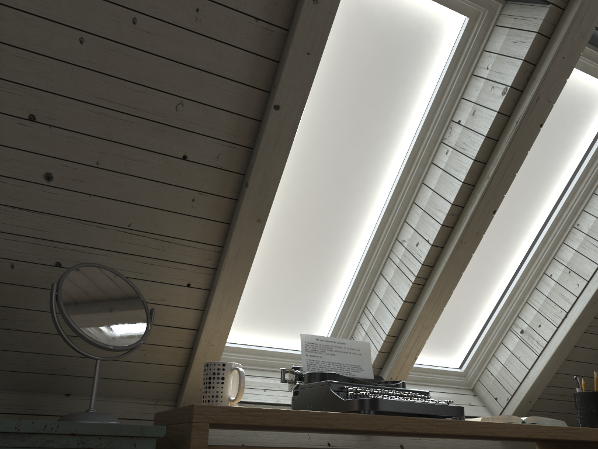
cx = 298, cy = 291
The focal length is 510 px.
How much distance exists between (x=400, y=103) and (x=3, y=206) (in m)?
1.04

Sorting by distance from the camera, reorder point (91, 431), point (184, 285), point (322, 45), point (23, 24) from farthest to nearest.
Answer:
point (184, 285) > point (322, 45) > point (23, 24) > point (91, 431)

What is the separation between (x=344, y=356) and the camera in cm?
149

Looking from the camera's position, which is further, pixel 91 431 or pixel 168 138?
pixel 168 138

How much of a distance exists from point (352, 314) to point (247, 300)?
35 cm

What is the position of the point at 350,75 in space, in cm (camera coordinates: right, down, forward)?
(14, -57, 136)

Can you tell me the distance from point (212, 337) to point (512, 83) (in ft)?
3.15

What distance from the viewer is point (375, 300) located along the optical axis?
5.34 ft

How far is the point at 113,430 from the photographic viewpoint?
2.72 ft

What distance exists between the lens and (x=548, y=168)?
1.70 meters

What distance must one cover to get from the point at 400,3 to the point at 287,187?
1.81 feet

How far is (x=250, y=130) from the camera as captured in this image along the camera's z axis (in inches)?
43.7

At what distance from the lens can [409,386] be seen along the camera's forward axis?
192 cm

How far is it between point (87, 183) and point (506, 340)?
1.55 m

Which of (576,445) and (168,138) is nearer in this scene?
(168,138)

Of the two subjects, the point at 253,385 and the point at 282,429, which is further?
the point at 253,385

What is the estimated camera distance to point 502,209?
1.74 meters

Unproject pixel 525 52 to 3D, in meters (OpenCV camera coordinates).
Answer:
(0.53, -0.56, 1.20)

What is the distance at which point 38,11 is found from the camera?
2.95ft

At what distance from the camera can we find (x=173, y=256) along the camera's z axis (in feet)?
3.97

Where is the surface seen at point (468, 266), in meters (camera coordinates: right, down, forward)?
(0.61, -0.09, 1.83)

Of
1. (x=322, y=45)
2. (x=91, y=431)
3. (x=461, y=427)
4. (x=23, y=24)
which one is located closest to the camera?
(x=91, y=431)

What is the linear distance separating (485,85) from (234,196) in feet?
2.32
